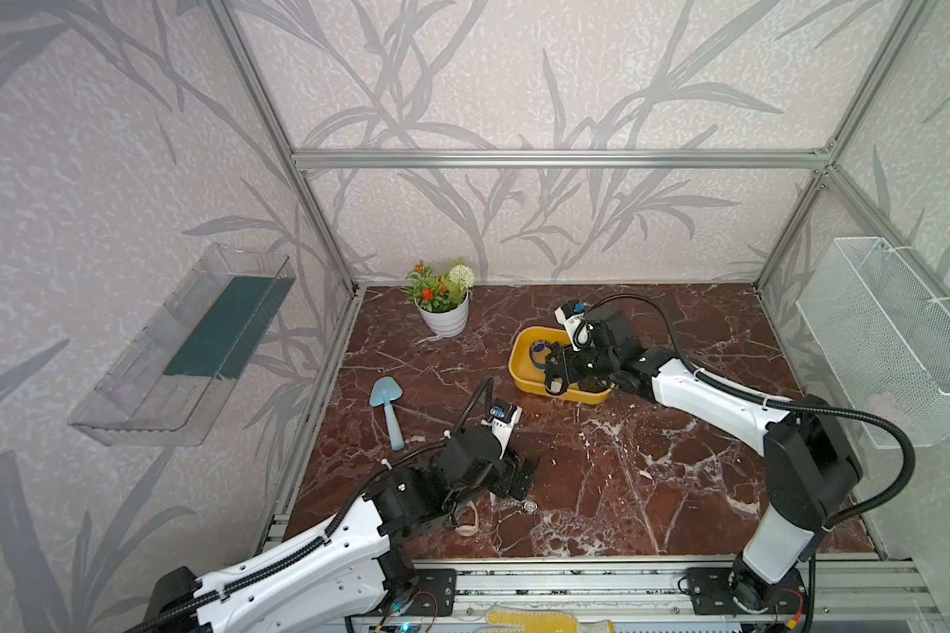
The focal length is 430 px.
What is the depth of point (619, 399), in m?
1.00
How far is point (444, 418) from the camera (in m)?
0.97
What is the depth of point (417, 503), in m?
0.53
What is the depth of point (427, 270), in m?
1.02
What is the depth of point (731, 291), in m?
1.22
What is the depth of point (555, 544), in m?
0.81
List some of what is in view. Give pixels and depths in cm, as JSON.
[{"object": "white ribbed flower pot", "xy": [451, 322], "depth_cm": 106.4}, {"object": "artificial green flower plant", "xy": [434, 292], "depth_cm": 100.5}]
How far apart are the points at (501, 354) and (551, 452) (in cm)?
28.0
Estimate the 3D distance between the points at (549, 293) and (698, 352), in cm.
42.3
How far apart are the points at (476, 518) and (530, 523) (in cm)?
10.3
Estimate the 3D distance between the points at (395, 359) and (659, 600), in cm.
75.9
